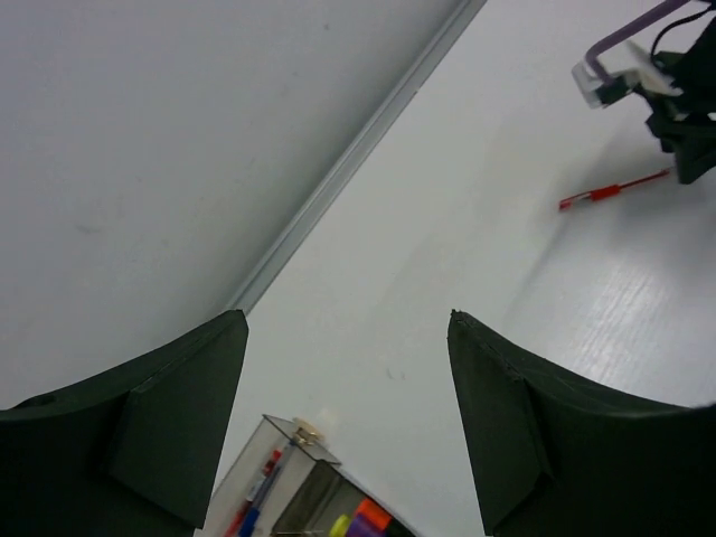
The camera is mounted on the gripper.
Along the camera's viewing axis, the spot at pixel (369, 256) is 570 mm out.
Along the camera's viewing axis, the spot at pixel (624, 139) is 513 mm out.
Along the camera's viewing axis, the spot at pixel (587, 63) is 376 mm out.
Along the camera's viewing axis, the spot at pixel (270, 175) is 624 mm out.
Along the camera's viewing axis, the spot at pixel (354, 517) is 418 mm out.
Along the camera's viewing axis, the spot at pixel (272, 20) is 525 mm out.
